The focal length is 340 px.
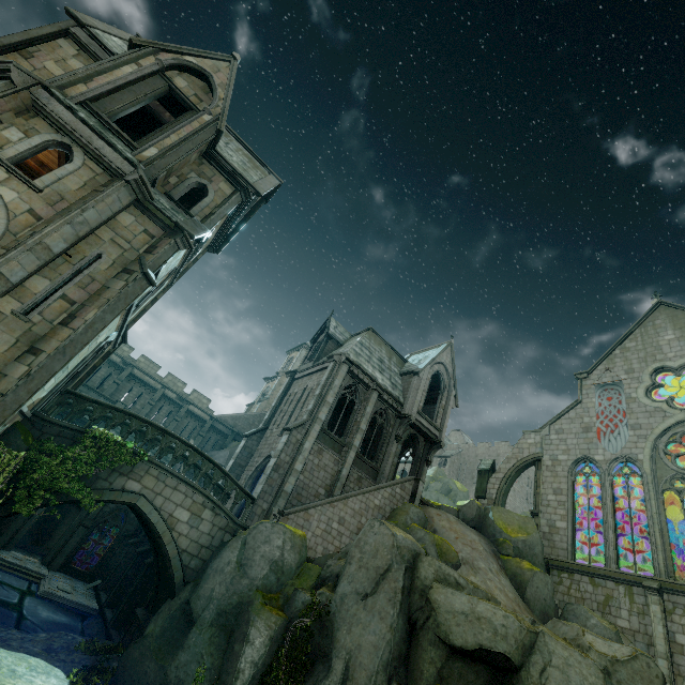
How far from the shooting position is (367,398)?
25.1 meters

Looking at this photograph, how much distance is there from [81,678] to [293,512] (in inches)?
350

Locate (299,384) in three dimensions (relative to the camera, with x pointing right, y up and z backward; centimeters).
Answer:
(-357, -348, -2817)

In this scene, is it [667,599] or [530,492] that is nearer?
[667,599]

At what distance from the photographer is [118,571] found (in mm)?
22375

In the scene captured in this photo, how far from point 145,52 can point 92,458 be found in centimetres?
1608

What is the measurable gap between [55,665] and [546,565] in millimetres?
24280

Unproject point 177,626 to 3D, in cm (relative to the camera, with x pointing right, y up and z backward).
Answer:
(-586, -1007, -1214)

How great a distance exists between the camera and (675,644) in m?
15.7

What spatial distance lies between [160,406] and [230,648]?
27105 millimetres

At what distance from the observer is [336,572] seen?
43.3 ft

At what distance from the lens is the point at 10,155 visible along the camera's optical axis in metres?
10.3

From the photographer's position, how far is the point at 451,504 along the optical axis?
43.8m

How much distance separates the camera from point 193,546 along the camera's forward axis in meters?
13.8

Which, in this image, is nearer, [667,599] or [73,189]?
[73,189]

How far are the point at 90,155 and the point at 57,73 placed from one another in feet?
17.7

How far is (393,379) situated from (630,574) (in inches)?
700

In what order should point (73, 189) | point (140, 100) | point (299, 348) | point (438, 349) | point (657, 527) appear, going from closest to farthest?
point (73, 189), point (140, 100), point (657, 527), point (438, 349), point (299, 348)

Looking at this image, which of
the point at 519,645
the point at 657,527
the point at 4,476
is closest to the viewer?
the point at 519,645

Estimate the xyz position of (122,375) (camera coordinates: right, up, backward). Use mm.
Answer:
(-20650, -3065, -32156)

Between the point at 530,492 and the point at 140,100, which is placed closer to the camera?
the point at 140,100

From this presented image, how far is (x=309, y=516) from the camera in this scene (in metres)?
17.6

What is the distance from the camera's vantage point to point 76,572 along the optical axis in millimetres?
23609
